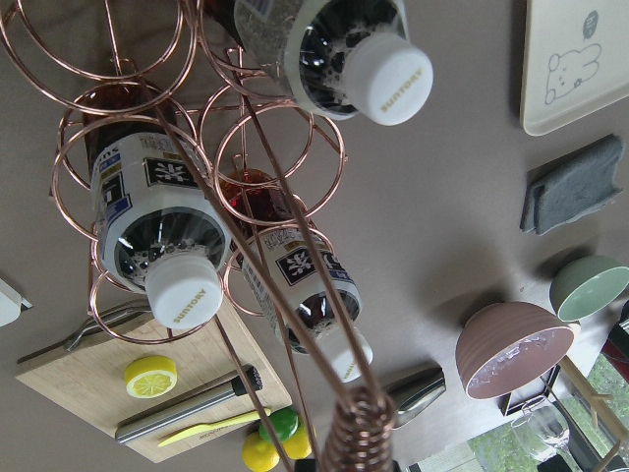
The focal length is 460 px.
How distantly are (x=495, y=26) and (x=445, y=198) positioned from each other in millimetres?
198

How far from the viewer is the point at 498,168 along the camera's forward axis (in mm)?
544

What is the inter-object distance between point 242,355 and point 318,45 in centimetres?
48.2

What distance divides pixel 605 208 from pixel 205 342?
1.997 ft

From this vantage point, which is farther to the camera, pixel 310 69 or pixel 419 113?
pixel 419 113

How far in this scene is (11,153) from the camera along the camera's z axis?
13.79 inches

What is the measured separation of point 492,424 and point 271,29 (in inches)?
50.16

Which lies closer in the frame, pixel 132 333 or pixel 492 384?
pixel 132 333

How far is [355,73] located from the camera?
7.83 inches

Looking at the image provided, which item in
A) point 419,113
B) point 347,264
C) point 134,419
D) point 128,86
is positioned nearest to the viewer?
point 128,86

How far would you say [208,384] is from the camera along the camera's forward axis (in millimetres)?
625

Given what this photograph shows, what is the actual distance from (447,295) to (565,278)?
20.5cm

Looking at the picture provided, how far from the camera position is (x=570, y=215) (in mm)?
644

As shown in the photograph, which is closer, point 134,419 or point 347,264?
point 347,264

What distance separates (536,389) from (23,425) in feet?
3.464

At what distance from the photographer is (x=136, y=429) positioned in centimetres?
61.7

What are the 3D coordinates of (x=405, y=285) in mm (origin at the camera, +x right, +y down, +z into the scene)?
(128, 66, 649)

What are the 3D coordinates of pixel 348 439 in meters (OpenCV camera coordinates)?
(0.013, 0.081, 0.184)

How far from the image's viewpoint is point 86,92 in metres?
0.307

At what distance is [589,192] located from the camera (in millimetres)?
623

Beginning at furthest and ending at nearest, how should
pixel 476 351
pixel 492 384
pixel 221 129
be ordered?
pixel 492 384 > pixel 476 351 > pixel 221 129

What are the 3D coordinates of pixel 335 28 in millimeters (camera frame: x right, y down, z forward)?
(9, -91, 198)

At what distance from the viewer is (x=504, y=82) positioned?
459mm
